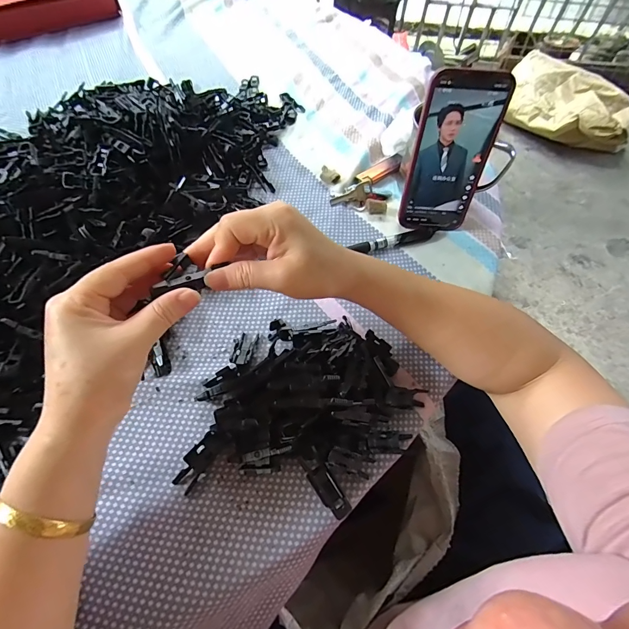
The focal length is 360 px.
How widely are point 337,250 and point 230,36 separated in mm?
651

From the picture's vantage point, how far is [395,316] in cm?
29.9

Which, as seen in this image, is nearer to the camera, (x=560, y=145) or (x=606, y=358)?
(x=606, y=358)

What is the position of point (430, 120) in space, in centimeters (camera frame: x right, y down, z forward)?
(11.2, -18.7, 34.8)

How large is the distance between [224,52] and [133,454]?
677 millimetres

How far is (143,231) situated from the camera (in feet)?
1.176

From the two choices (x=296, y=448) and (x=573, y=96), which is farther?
(x=573, y=96)

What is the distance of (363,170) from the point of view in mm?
486

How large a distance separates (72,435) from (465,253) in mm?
399

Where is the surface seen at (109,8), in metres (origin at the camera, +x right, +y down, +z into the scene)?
(-0.374, -0.560, 0.660)

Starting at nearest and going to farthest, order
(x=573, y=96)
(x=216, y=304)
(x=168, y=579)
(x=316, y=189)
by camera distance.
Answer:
(x=168, y=579) → (x=216, y=304) → (x=316, y=189) → (x=573, y=96)

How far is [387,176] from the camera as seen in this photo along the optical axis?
0.477 metres

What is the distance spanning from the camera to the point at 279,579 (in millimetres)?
270

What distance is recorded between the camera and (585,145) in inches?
74.25

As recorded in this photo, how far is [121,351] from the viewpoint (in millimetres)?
216

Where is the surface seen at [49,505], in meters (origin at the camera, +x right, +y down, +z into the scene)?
(-0.145, 0.105, 0.197)

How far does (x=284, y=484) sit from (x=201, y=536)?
69 millimetres

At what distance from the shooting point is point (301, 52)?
0.641 metres

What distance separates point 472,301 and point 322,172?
27.1cm

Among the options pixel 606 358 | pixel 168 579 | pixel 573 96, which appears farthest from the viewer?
pixel 573 96

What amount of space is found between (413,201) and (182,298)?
0.942 feet

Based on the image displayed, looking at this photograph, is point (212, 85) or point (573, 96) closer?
point (212, 85)

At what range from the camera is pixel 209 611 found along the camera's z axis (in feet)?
0.819
